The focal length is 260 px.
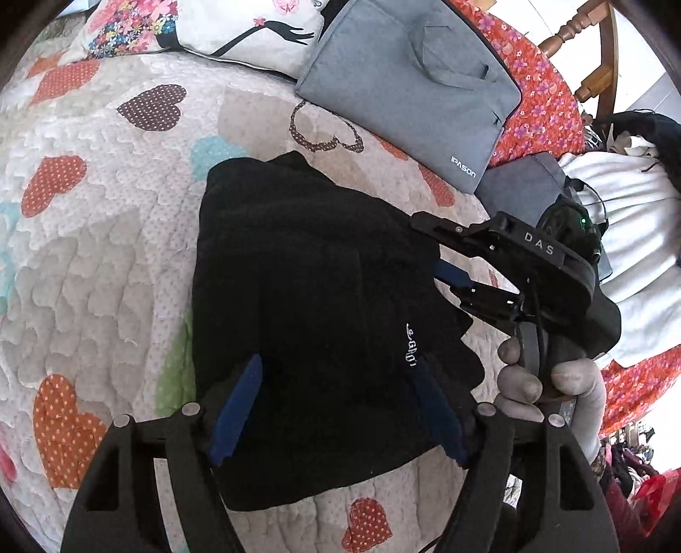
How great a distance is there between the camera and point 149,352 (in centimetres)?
10.5

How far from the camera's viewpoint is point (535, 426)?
61mm

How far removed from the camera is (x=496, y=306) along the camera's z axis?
0.644 feet

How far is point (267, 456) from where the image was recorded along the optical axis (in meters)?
0.10

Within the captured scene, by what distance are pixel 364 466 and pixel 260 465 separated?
0.06 metres

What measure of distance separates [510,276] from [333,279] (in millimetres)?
122

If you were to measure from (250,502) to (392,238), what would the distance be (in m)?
0.17

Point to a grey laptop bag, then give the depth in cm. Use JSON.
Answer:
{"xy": [408, 85], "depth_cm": 29.2}

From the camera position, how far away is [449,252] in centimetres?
30.8

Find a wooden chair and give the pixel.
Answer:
(608, 53)

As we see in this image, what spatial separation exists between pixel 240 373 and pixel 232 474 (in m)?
0.05

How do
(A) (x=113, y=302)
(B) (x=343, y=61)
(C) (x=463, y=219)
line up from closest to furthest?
(A) (x=113, y=302) → (B) (x=343, y=61) → (C) (x=463, y=219)

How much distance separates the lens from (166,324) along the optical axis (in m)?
0.12

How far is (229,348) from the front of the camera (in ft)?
0.36

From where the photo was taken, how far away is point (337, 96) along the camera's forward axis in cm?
28.2

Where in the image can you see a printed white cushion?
(238, 30)

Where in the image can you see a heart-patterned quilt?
(106,277)

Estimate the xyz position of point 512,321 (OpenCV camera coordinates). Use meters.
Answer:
(0.149, 0.031, 0.188)

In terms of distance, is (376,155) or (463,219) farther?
(463,219)

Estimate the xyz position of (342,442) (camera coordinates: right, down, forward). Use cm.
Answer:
(0.2, 7.9, 11.5)

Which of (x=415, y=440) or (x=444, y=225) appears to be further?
(x=444, y=225)
